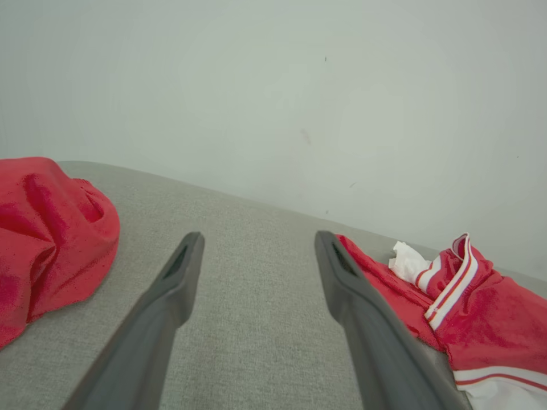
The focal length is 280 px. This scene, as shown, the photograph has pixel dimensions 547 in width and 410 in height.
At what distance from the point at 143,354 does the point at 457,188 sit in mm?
822

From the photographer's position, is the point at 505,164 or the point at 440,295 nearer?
the point at 440,295

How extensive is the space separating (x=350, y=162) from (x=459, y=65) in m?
0.286

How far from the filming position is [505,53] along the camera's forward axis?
0.572 m

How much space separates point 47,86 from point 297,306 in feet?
2.111

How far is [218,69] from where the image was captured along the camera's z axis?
1.766 feet

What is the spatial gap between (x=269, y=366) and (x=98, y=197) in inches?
7.22

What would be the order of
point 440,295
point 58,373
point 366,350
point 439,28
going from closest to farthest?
point 366,350 → point 58,373 → point 440,295 → point 439,28

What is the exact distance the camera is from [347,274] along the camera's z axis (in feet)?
0.268

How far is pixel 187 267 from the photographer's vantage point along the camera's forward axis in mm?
83

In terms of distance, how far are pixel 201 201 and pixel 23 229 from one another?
22.8 cm

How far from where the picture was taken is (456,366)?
0.240 metres

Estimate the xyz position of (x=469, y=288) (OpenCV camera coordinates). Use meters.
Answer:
(0.189, 0.081, 0.282)

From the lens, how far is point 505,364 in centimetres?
22.9

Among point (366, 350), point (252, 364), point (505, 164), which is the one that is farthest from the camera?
point (505, 164)

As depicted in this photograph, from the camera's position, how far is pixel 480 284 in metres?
0.287

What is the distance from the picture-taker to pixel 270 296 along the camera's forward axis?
24.6 centimetres

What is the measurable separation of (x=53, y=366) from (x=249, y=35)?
563mm

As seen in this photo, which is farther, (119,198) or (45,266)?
(119,198)

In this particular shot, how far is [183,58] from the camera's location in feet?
1.714

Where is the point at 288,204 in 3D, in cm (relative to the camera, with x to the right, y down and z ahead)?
(3.5, 0.0, 69.6)

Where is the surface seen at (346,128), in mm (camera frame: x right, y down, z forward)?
(158, -167, 620)
